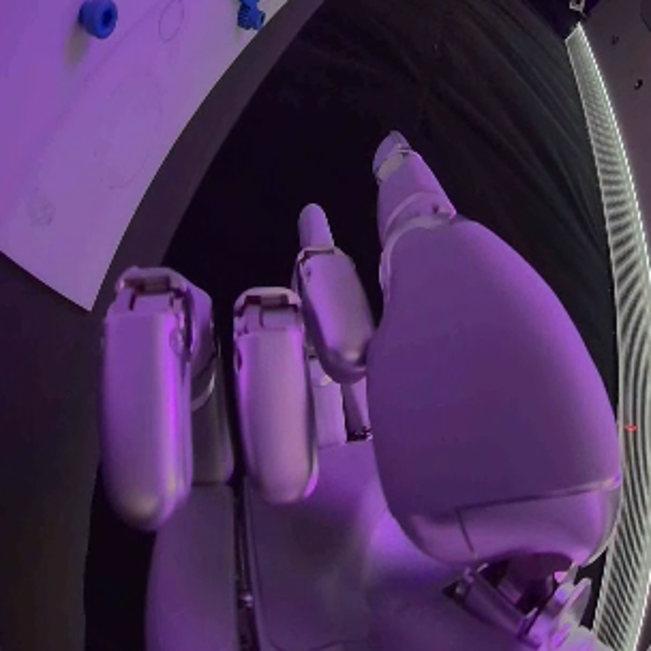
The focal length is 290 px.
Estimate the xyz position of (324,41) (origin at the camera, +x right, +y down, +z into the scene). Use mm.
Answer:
(-36, -641, 665)

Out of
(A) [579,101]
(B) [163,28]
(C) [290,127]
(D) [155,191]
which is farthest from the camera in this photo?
(A) [579,101]

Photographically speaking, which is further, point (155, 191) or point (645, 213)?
point (645, 213)

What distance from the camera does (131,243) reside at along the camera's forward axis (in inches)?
8.96

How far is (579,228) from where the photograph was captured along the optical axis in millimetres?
918

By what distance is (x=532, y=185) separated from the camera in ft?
2.782

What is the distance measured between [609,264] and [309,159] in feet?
4.945

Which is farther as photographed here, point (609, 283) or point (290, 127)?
point (609, 283)

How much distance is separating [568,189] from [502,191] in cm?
58.3

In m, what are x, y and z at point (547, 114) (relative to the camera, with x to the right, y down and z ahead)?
(1.150, -0.885, 1.039)

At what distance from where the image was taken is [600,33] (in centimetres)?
119.4

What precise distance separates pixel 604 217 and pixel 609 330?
25.21 inches

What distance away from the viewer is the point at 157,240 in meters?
0.277

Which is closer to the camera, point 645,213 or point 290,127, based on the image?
point 290,127

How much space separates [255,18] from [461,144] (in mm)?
785

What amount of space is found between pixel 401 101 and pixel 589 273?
3.299 feet

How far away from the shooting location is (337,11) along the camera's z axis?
0.705 metres

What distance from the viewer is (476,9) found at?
104.3 centimetres

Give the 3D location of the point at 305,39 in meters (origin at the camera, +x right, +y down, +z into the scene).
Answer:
(-0.090, -0.625, 0.646)

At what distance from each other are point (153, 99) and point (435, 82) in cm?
95.9

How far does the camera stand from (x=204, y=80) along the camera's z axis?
0.691 feet

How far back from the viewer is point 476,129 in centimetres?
79.9

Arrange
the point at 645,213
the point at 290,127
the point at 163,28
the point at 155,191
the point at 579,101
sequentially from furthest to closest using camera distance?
the point at 579,101
the point at 645,213
the point at 290,127
the point at 155,191
the point at 163,28
